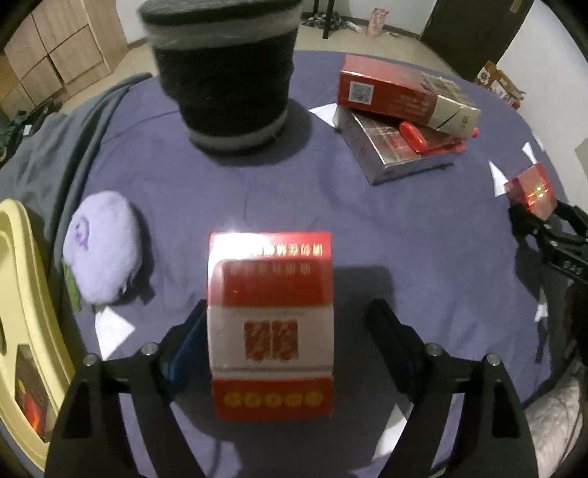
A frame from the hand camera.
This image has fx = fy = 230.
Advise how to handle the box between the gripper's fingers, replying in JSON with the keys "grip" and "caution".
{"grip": "close evenly on the two opposite sides", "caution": "use light force so the box is not crushed"}

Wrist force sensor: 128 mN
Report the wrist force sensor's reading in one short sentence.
The wrist force sensor reads 128 mN.

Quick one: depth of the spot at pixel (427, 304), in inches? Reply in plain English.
Approximately 5.1 inches.

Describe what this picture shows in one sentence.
A gripper's dark fingers are on either side of a red-and-white box above a bluish-purple covered table that also holds other boxes, a dark cylindrical container, a soft-looking lavender object and part of a yellow container.

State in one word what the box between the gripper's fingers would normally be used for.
Packaging

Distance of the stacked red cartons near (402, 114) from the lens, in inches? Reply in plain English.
Approximately 4.6 inches.

